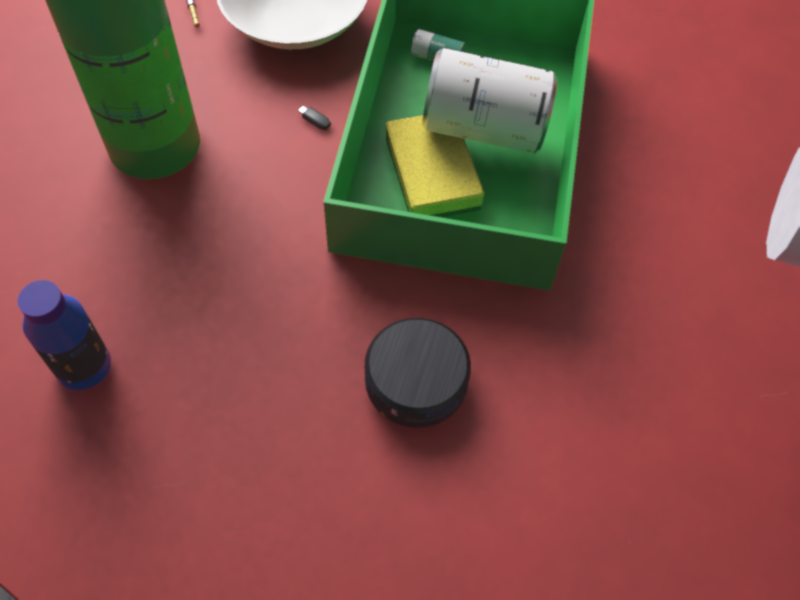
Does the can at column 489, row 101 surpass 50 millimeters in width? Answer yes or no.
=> yes
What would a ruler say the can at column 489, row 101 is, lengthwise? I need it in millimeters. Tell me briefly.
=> It's 108 millimeters long.
